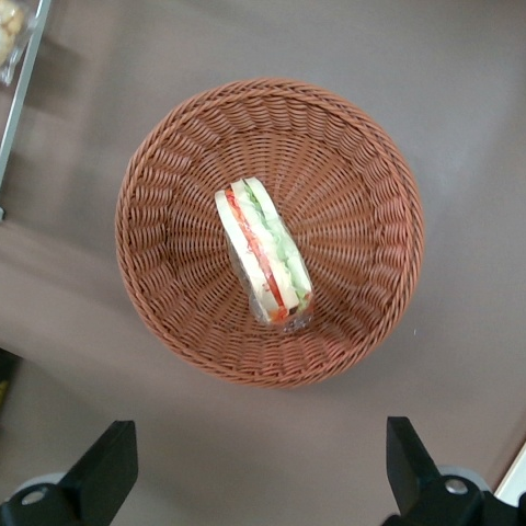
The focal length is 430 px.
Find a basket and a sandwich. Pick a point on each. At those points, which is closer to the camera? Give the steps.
Basket: pixel (375, 166), depth ≈ 40.5 cm
Sandwich: pixel (263, 251), depth ≈ 36.4 cm
Compare the depths: 36.4 < 40.5
Answer: sandwich
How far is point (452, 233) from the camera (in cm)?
45.1
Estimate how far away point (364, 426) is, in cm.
48.9
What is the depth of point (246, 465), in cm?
50.1
